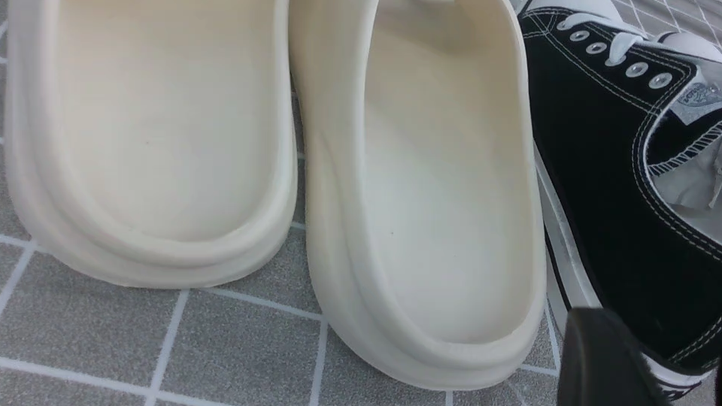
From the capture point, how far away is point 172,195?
232 mm

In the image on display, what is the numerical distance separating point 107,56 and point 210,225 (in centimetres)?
8.2

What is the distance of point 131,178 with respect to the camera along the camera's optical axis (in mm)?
231

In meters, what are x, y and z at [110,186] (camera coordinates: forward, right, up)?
(0.223, -0.079, 0.005)

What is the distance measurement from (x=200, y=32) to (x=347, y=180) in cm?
9.9

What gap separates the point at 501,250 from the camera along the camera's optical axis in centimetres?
26.5

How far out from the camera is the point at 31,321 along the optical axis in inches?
7.96

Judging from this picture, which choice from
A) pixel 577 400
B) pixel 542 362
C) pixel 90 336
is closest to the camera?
pixel 577 400

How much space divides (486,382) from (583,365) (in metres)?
0.136

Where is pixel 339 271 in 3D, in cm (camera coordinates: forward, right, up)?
(22.9, -0.7, -2.3)

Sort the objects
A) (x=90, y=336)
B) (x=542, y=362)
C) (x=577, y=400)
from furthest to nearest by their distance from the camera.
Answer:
1. (x=542, y=362)
2. (x=90, y=336)
3. (x=577, y=400)

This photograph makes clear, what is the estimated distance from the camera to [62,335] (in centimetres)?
20.3

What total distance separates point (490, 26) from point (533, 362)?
14.4 cm

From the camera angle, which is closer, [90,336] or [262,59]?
[90,336]

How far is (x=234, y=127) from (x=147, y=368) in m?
0.092

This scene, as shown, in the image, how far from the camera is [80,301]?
0.695 ft

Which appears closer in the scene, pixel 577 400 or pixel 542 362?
pixel 577 400

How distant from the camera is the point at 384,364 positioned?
0.222 meters

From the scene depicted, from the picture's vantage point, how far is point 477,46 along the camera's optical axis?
300 millimetres

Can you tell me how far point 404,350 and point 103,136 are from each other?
123 millimetres

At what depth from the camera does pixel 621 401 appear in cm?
8.6

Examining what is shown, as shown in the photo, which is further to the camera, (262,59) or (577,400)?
(262,59)

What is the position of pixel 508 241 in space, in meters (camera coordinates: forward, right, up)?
(0.267, 0.059, -0.015)
